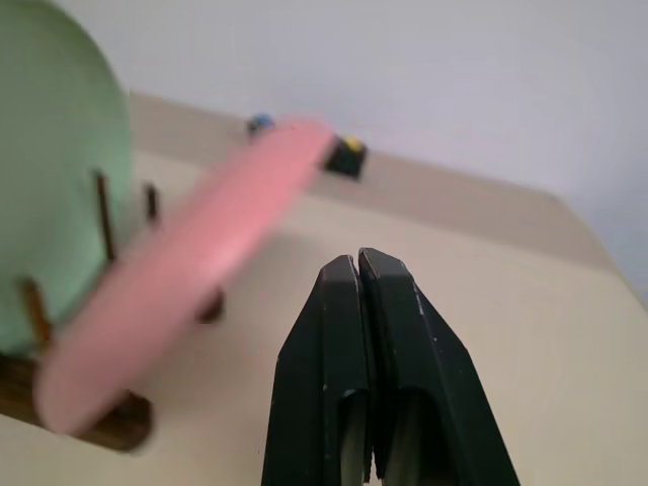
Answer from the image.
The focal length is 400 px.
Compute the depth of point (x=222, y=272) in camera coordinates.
13.1 centimeters from the camera.
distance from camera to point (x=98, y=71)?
Point (x=98, y=71) sits about 27.0 centimeters away.
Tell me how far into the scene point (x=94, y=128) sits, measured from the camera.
I'd say 28.5 centimeters.
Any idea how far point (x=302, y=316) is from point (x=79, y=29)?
It comes to 26.4 centimeters.
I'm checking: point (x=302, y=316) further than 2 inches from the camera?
Yes.
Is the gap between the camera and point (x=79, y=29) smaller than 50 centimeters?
Yes.
